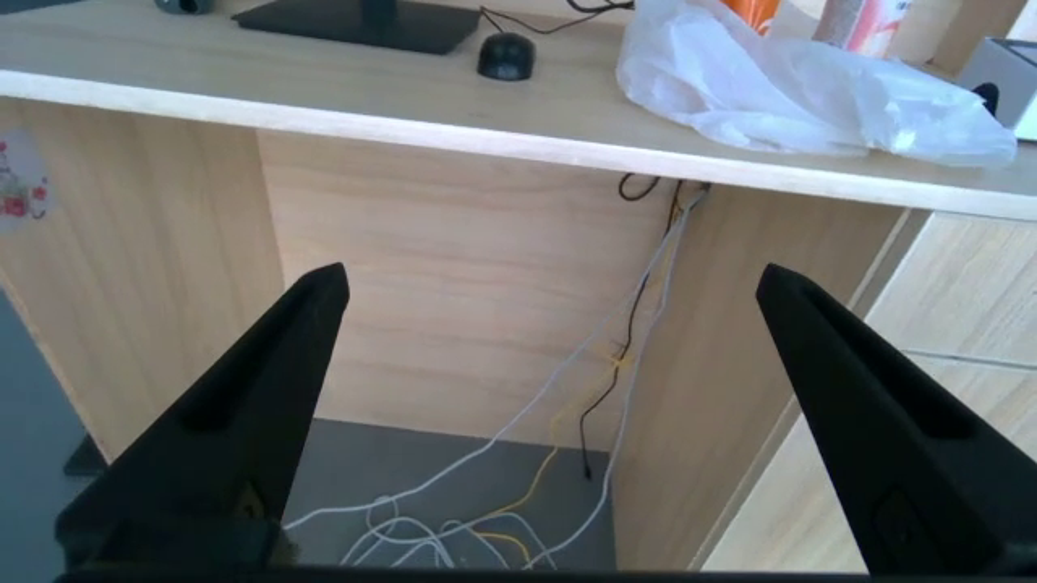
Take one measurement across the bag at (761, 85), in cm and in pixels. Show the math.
Real size ≈ 28.0 cm
Edges: (624, 40), (999, 165)
Size in pixels = sqrt((999 - 624)^2 + (165 - 40)^2) = 395 px
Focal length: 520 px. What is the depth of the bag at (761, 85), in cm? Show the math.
Distance from the camera = focal length * real size / size in pixels = 520 * 28.0 / 395 = 36.9 cm
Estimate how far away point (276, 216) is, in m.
0.899
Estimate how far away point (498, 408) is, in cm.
114.2
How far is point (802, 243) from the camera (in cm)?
50.7
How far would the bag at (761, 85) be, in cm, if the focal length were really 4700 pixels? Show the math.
Distance from the camera = focal length * real size / size in pixels = 4700 * 28.0 / 395 = 333.2 cm
